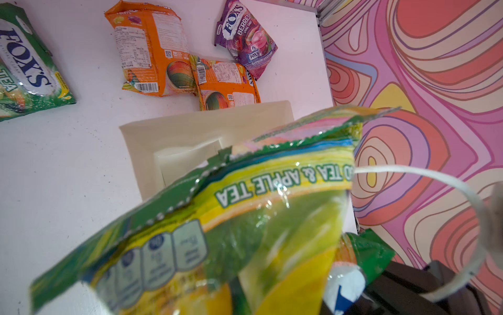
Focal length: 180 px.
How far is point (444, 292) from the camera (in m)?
0.103
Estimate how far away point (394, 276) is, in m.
0.113
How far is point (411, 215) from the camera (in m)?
0.492
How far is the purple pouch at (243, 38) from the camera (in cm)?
40.3
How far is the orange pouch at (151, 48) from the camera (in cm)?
31.0
